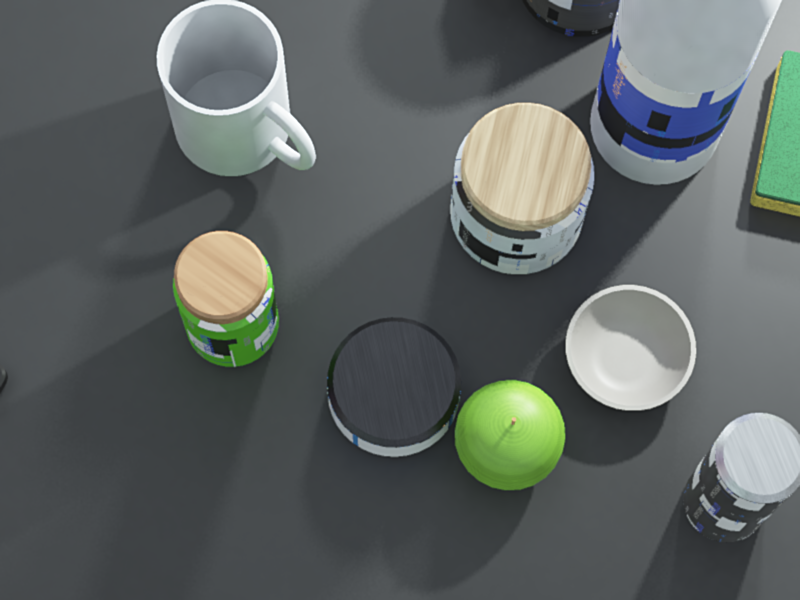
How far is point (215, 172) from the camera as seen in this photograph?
4.335 ft

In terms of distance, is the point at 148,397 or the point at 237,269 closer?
the point at 237,269

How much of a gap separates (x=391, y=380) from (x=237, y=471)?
0.381 ft

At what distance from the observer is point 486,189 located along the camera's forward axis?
4.005 ft

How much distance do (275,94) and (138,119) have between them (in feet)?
0.445

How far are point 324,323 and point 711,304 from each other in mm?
254

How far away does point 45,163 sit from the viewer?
4.349ft

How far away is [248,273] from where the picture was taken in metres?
1.191

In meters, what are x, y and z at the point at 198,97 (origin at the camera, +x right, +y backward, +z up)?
(-0.136, -1.336, 0.137)

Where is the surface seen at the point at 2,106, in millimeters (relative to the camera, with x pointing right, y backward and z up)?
(-268, -1337, 131)

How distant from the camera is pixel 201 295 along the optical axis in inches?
46.73

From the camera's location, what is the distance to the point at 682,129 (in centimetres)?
123.2

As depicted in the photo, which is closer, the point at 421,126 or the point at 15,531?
the point at 15,531

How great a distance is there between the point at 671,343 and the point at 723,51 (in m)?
0.233

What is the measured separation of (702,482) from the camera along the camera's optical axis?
118.4cm

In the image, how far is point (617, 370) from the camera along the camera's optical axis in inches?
50.51

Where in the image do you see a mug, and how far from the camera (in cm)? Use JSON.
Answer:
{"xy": [228, 75], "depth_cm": 134.1}

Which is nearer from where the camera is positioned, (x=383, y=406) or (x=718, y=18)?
(x=718, y=18)
